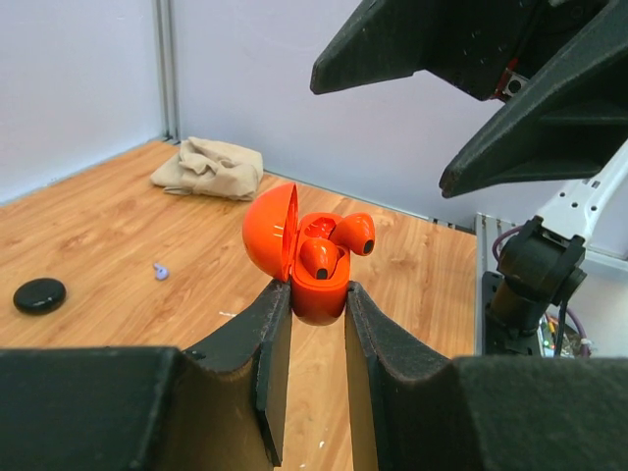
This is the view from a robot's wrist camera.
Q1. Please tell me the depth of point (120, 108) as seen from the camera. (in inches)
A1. 30.4

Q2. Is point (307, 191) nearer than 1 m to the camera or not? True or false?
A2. True

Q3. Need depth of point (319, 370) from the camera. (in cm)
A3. 42.0

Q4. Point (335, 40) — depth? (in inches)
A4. 6.0

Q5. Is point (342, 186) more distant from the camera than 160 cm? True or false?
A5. False

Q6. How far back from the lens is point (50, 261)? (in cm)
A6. 49.4

